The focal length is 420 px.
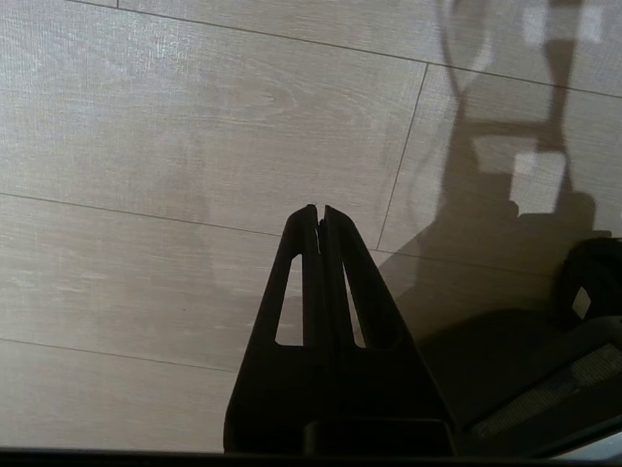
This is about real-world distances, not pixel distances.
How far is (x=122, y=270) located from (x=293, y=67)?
0.293 m

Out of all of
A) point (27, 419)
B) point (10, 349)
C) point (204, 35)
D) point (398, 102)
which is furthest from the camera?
point (27, 419)

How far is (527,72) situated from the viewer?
0.410 m

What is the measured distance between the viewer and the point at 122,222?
44.9 cm

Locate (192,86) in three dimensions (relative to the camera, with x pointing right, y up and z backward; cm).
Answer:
(-11.4, 14.1, -39.8)

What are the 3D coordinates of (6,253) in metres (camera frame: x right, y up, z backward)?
(-0.351, -0.023, -0.458)

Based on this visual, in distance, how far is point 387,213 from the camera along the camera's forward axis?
0.461 meters

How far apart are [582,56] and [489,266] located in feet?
0.734

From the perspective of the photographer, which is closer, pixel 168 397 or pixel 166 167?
pixel 166 167

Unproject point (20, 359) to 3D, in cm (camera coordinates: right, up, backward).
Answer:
(-37.9, -16.3, -51.8)

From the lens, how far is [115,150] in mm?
418

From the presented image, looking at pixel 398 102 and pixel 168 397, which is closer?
pixel 398 102

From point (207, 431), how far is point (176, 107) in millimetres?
437

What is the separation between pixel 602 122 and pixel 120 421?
26.66 inches

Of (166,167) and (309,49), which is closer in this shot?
(309,49)

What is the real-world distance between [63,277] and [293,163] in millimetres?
302

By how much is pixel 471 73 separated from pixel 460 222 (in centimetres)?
15.2

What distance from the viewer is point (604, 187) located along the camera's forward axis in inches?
18.07

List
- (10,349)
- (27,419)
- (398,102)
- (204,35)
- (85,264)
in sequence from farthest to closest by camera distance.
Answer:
(27,419) > (10,349) > (85,264) > (398,102) > (204,35)

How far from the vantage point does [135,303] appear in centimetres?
49.1

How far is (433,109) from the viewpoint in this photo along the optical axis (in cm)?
41.9

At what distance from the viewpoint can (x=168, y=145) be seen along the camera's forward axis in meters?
0.418

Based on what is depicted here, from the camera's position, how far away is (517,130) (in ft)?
1.415
